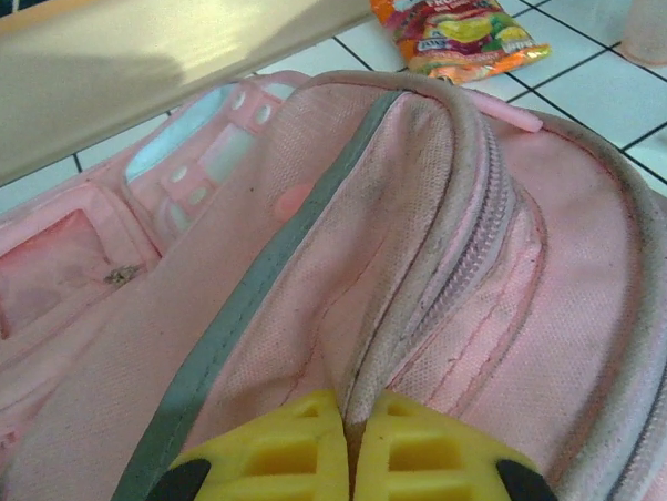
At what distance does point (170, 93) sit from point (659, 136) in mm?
466

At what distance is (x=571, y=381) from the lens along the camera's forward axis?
0.308ft

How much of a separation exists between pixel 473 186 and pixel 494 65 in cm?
36.6

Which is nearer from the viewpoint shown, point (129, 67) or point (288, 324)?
point (288, 324)

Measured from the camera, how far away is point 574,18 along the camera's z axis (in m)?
0.458

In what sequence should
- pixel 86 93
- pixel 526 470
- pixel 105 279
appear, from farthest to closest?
pixel 86 93
pixel 105 279
pixel 526 470

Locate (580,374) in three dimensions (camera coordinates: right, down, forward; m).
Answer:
(0.054, 0.027, 0.094)

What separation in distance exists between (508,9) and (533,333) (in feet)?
1.630

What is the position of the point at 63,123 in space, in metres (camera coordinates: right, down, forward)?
(-0.272, -0.128, 0.442)

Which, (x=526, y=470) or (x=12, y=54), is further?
(x=12, y=54)

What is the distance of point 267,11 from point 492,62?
0.798 ft

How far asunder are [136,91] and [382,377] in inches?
18.59

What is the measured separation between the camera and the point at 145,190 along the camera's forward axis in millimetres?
322

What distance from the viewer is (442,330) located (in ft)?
0.299

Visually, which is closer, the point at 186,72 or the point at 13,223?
the point at 13,223

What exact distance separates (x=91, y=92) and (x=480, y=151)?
18.02 inches

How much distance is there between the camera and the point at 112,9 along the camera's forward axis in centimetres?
39.9

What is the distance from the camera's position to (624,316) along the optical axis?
99 millimetres

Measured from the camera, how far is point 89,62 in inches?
16.44

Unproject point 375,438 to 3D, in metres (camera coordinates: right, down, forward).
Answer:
(0.007, 0.030, 0.070)

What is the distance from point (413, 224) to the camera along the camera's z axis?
9.1cm

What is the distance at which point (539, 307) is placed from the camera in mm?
102

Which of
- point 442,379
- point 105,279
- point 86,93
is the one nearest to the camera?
point 442,379
